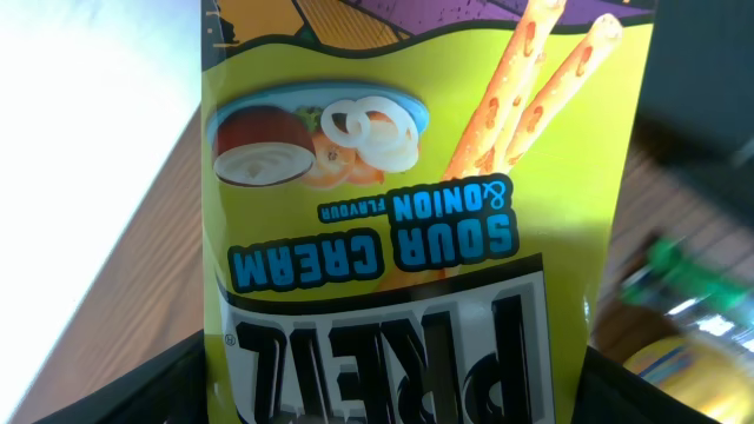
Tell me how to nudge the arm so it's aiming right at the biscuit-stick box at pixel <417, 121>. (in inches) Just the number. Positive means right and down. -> [0.3, -2.2]
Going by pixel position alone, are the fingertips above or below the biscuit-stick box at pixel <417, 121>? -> below
